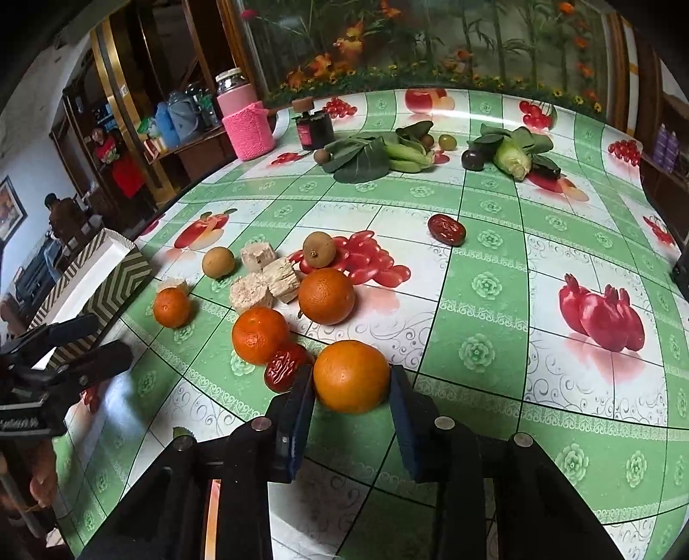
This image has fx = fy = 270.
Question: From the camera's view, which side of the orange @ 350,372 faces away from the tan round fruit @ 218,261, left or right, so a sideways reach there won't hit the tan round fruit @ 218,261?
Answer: right

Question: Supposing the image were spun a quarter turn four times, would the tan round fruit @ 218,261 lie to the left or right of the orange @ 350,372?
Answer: left

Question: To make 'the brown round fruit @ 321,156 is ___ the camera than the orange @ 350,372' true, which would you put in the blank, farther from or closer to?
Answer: farther from

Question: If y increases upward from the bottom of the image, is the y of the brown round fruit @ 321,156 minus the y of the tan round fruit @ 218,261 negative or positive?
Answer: positive

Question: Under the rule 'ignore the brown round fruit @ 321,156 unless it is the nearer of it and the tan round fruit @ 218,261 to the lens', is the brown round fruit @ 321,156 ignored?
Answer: yes

